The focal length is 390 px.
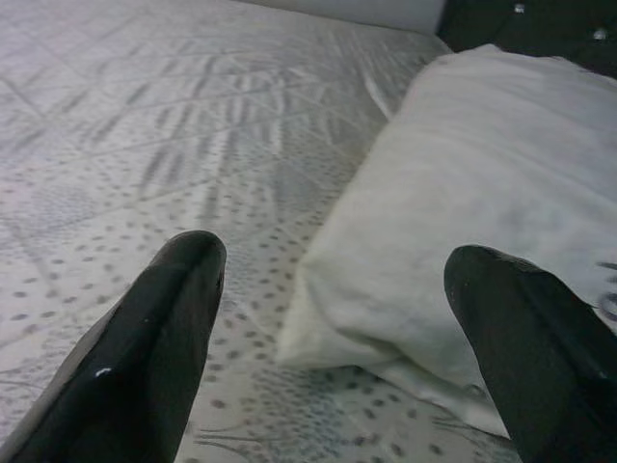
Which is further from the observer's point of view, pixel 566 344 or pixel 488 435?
pixel 488 435

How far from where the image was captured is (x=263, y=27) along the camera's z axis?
1010mm

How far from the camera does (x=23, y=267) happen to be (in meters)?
0.31

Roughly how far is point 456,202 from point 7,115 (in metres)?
0.53

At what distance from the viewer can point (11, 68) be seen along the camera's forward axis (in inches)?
22.60

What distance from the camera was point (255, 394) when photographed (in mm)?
263

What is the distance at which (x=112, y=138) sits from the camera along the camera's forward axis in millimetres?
475

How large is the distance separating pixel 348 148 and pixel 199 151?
0.706 feet

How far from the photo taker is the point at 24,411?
0.23 metres

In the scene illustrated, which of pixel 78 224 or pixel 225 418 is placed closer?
pixel 225 418

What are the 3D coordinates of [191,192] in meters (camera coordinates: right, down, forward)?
(-0.132, -0.042, 0.422)

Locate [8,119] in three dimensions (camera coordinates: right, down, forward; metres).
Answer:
(-0.368, -0.135, 0.468)

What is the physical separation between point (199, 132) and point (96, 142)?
0.408ft

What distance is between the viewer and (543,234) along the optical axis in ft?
0.81

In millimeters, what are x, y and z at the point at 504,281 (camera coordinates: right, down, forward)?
(39, 10, 79)

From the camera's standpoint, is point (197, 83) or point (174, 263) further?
point (197, 83)

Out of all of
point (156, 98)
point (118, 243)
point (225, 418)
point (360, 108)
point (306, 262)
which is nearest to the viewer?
point (225, 418)

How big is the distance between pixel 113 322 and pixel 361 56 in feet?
3.36

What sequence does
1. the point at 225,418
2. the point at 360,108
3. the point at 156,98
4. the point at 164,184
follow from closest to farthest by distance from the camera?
the point at 225,418, the point at 164,184, the point at 156,98, the point at 360,108

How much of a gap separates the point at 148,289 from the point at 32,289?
29.1 centimetres

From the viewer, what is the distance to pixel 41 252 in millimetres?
323

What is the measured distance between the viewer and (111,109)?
0.53 metres

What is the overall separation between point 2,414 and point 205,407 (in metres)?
0.12
